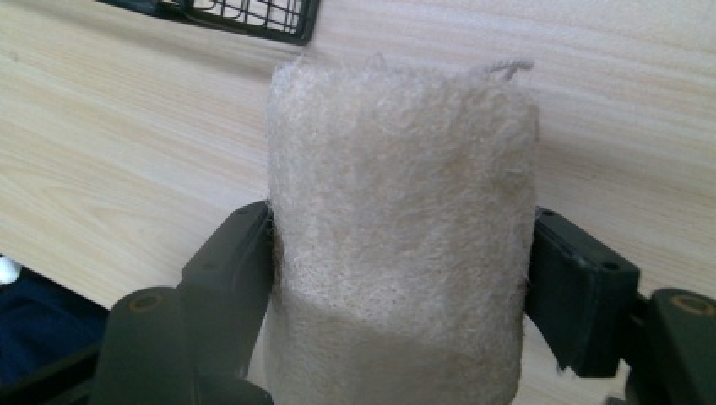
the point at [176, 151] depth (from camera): 7.8 inches
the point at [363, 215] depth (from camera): 2.8 inches
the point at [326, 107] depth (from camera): 2.7 inches
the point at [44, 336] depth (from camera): 14.0 inches
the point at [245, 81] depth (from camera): 6.8 inches
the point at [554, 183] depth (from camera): 5.7 inches
